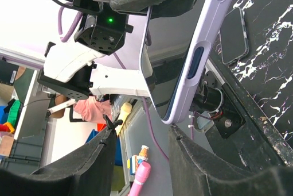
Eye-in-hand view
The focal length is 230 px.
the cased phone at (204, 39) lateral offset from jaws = 1.2 inches right
